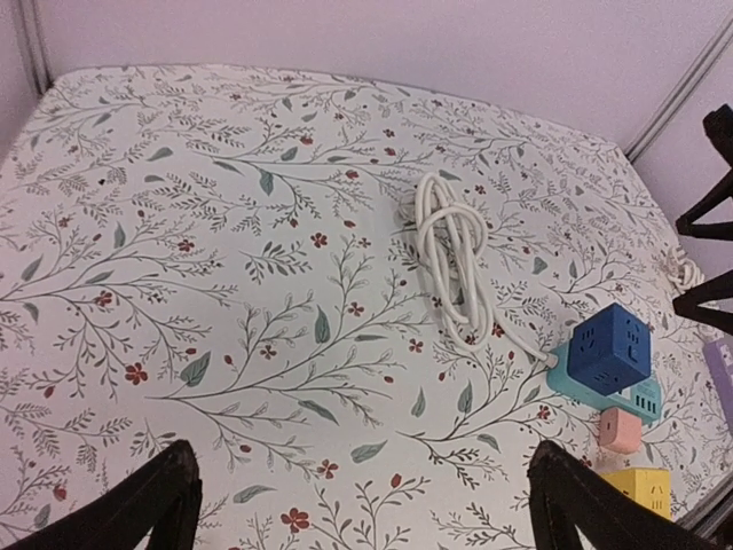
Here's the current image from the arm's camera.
<question>Picture-wise, does getting the yellow cube located at 647,486 to the teal power strip require moving it down or up?</question>
<answer>Up</answer>
<question>Which direction should the gripper move sideways to give the teal power strip a wide berth?</question>
<answer>Left</answer>
<question>if the gripper shifts left, is it moving away from the yellow cube located at 647,486?</question>
<answer>Yes</answer>
<question>Given the location of the teal power strip located at 639,400, what camera-frame translation (left/right, up/down, forward/back) would bring the pink cube located at 620,435 to it?</question>
<answer>Right by 0.042 metres, up by 0.024 metres, forward by 0.026 metres</answer>
